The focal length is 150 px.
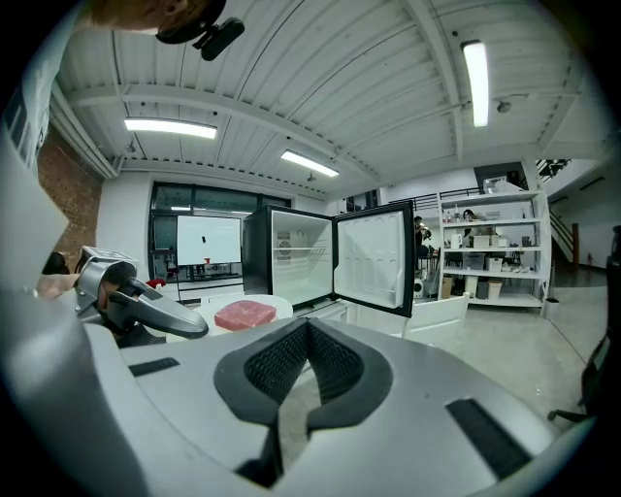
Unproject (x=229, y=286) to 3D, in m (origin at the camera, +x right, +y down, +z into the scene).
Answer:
(-1.711, 0.850, 2.891)

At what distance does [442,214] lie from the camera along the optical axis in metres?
2.035

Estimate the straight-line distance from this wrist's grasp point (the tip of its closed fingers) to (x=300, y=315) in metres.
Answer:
0.617

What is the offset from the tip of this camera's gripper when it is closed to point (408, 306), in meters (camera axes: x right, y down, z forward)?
(0.404, 0.182, 0.393)

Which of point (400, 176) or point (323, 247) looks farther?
point (400, 176)

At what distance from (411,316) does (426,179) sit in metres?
4.645

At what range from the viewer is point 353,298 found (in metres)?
0.679

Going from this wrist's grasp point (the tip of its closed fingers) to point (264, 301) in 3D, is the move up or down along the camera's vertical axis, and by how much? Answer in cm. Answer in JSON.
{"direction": "down", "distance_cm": 3.7}

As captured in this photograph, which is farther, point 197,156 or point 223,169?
point 223,169

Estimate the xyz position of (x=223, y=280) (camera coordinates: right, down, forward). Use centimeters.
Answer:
(-203.9, 78.0, 319.0)

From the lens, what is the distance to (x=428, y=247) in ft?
12.248

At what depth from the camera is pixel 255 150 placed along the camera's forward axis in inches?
95.13

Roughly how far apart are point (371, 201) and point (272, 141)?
343.1 cm

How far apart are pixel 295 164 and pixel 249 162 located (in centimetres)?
100.3

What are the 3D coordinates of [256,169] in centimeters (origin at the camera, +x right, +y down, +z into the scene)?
(-123.6, -185.4, 313.5)

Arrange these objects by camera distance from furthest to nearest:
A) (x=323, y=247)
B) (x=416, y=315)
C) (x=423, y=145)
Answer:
(x=423, y=145) > (x=323, y=247) > (x=416, y=315)

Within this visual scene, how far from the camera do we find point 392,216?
55.7cm

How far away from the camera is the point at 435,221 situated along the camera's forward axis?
3700mm

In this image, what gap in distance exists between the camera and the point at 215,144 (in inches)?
79.77

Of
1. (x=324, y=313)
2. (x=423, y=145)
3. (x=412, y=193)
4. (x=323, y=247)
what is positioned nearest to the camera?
(x=324, y=313)

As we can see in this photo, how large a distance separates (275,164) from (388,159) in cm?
246.4

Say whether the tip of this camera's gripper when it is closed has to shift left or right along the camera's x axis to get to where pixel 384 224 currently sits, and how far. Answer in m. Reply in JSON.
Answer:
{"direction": "right", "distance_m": 0.335}

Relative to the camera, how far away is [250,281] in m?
0.737

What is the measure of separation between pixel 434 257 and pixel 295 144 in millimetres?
4641

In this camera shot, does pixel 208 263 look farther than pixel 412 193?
No

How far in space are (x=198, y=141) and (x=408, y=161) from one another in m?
4.107

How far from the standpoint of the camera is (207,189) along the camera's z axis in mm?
3020
